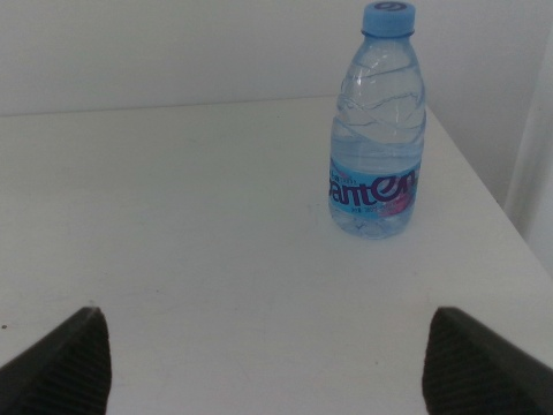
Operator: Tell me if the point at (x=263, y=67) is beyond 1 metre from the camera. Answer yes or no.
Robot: no
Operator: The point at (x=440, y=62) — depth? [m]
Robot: 0.636 metres
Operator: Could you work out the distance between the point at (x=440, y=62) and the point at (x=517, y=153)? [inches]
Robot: 7.1 inches
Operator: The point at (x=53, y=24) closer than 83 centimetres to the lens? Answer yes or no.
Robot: yes
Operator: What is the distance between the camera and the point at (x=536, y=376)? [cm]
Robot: 8.9 centimetres
